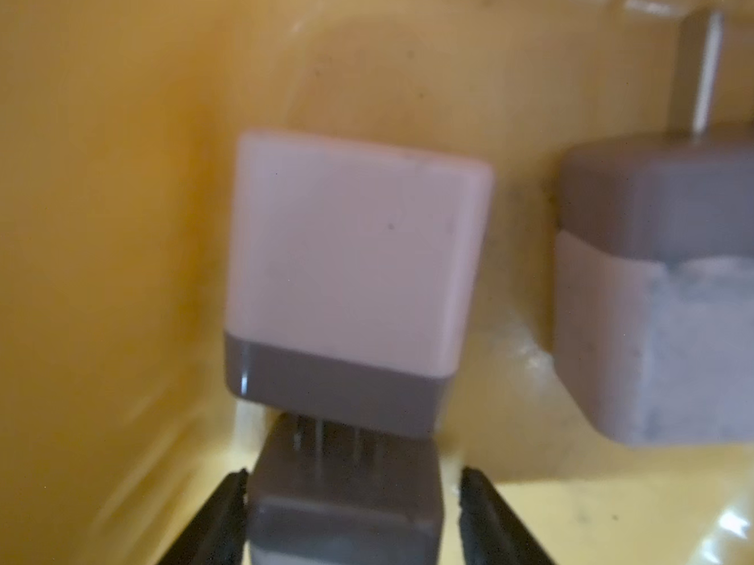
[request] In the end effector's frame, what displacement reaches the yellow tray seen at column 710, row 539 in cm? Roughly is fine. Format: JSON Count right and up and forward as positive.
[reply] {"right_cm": 9, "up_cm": -1, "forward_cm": 0}
